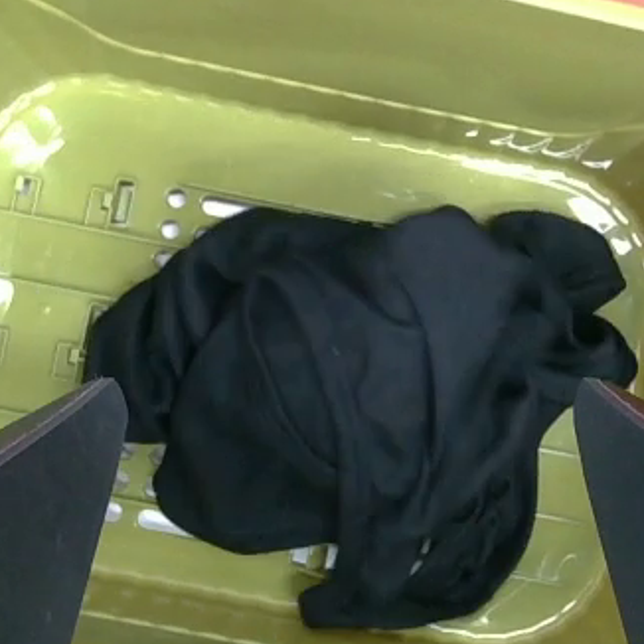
Please say distance from gripper finger tip until the black fabric @ (348, 384). I need it in m. Roughly is fine.
Answer: About 0.15 meters.
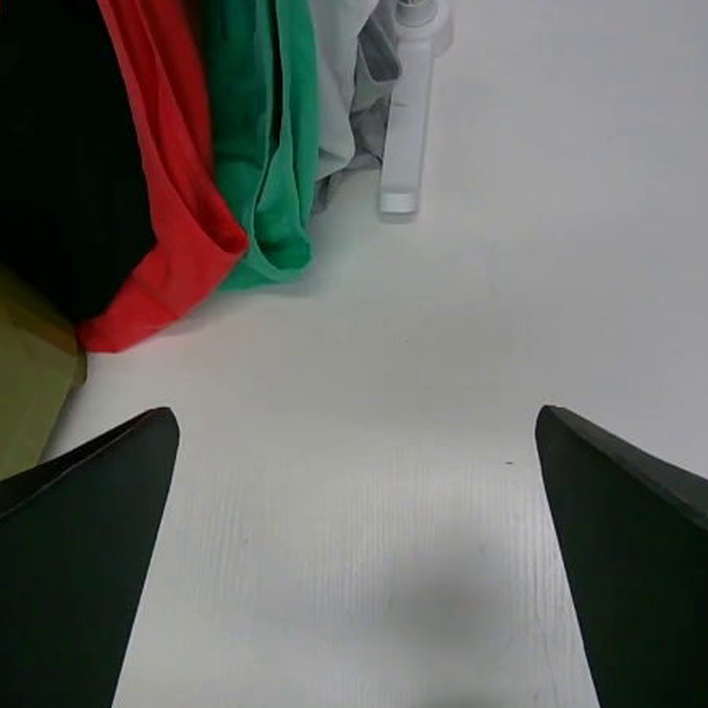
Please say distance from gripper finger tip until the black fabric @ (21, 136). I need it in m. Roughly is fine.
Answer: About 0.44 meters.
